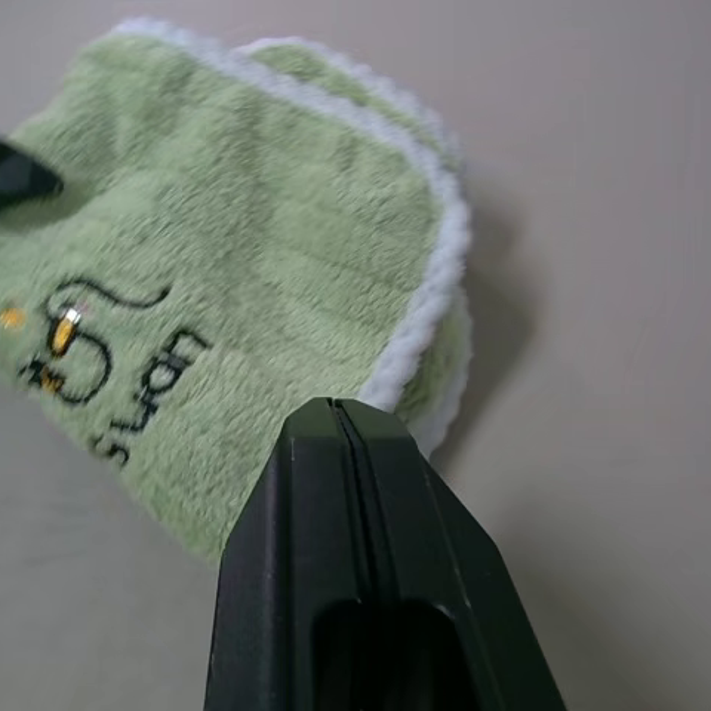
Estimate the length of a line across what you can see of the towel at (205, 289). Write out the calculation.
Actual size: about 14.0 cm
Endpoints: (76, 440), (386, 80)
Size in pixels = sqrt((386 - 76)^2 + (440 - 80)^2) = 475 px
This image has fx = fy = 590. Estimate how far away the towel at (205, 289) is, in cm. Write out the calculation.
Depth = focal length * actual size / size in pixels = 590 * 14.0 / 475 = 17.4 cm
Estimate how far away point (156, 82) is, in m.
0.18
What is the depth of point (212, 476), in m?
0.13
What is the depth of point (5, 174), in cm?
18.5
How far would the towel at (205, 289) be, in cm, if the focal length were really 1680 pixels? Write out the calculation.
Depth = focal length * actual size / size in pixels = 1680 * 14.0 / 475 = 49.5 cm
